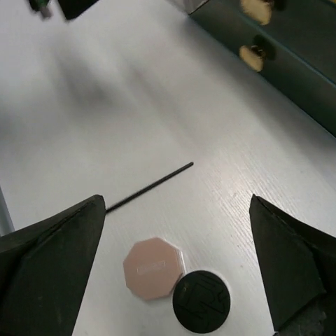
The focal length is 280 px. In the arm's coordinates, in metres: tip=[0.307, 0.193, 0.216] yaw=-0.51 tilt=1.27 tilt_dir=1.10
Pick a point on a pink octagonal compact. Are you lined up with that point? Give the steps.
Pink octagonal compact: pixel (153, 266)
Spot straight below the gripper: (205, 245)
Error right in the picture: about -0.056 m
Error up in the picture: about -0.025 m
Picture right, in the arm's axes = (cos(yaw), sin(yaw)) = (cos(-0.51), sin(-0.51)) = (0.873, -0.488)
Picture up, in the arm's axes = (-sin(yaw), cos(yaw)) = (0.488, 0.873)
Move = error right * picture right + error up * picture up = -0.056 * (0.873, -0.488) + (-0.025) * (0.488, 0.873) = (-0.061, 0.006) m
Goal = tip + move = (0.307, 0.193) + (-0.061, 0.006) = (0.246, 0.199) m
Length of the move = sqrt((-0.061)^2 + 0.006^2) = 0.061 m
Lined up (within 0.02 m)? 0.061 >= 0.02, so no
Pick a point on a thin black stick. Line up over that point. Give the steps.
Thin black stick: pixel (149, 186)
Spot straight below the gripper: (205, 245)
Error right in the picture: about -0.072 m
Error up in the picture: about 0.076 m
Picture right, in the arm's axes = (cos(yaw), sin(yaw)) = (cos(-0.51), sin(-0.51)) = (0.873, -0.488)
Picture up, in the arm's axes = (-sin(yaw), cos(yaw)) = (0.488, 0.873)
Move = error right * picture right + error up * picture up = -0.072 * (0.873, -0.488) + 0.076 * (0.488, 0.873) = (-0.026, 0.101) m
Goal = tip + move = (0.307, 0.193) + (-0.026, 0.101) = (0.281, 0.294) m
Length of the move = sqrt((-0.026)^2 + 0.101^2) = 0.104 m
Lined up before the move (within 0.02 m)? 0.104 >= 0.02, so no
